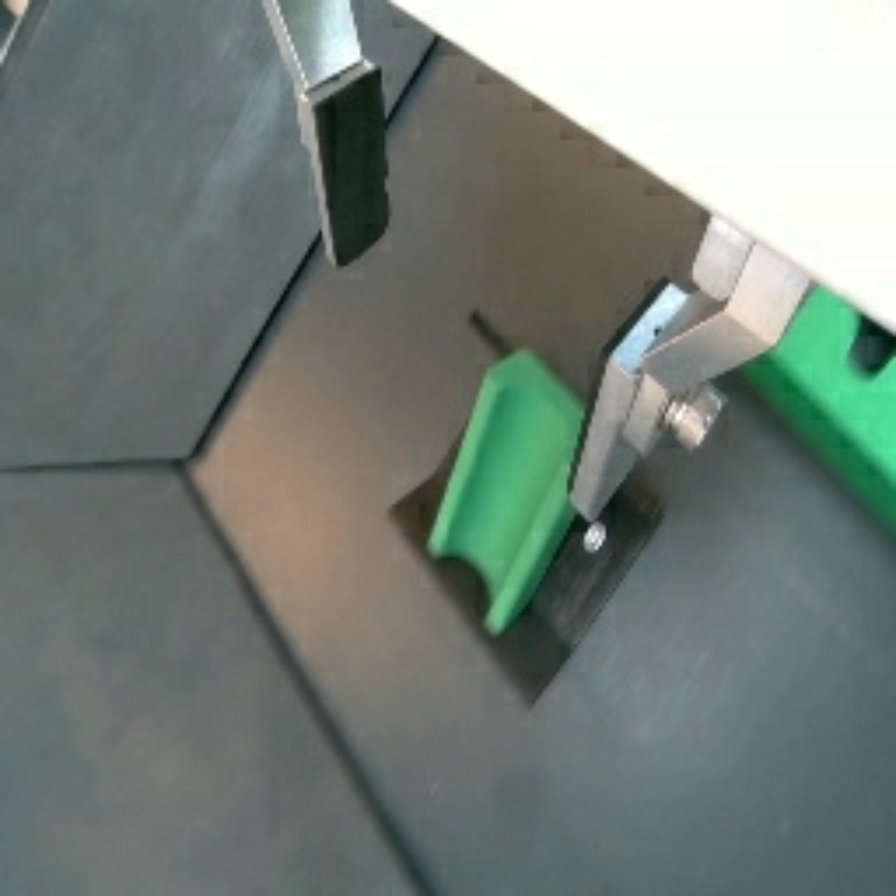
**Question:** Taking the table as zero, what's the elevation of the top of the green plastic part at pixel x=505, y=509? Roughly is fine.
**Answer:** 9 cm

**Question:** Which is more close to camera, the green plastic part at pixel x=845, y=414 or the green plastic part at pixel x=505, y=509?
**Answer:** the green plastic part at pixel x=845, y=414

